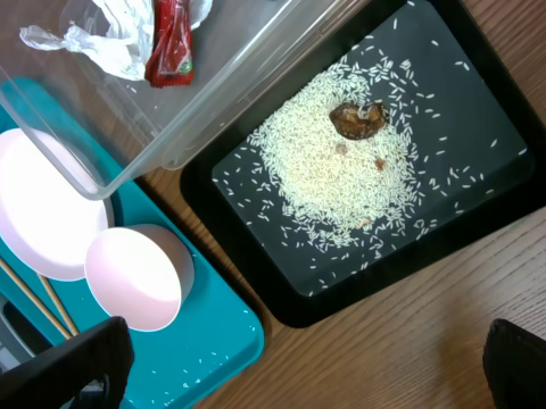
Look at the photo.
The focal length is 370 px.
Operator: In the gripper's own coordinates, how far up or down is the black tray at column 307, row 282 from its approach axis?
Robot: 15.9 centimeters down
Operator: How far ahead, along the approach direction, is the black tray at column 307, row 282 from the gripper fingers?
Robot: 23.7 centimeters
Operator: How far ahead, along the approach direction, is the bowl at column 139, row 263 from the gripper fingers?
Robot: 27.5 centimeters
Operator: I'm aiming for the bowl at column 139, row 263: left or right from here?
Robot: left
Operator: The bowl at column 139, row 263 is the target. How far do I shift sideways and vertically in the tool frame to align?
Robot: 18.9 centimeters left, 16.2 centimeters down
